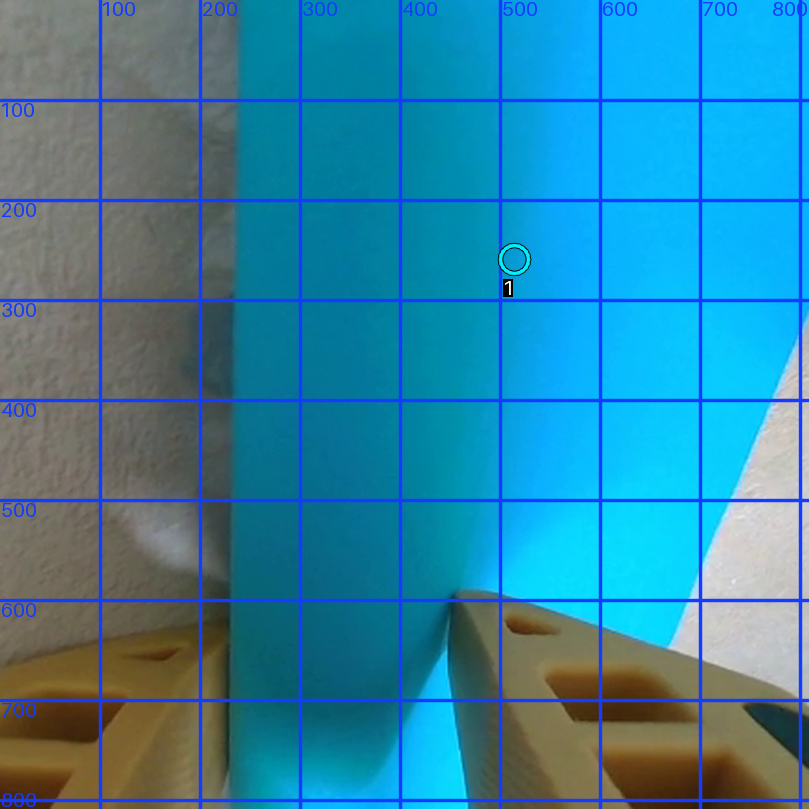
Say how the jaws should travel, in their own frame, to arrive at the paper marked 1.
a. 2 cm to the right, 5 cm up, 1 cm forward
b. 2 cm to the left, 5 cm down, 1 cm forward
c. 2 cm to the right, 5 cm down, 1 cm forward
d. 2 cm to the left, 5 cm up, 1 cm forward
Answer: a
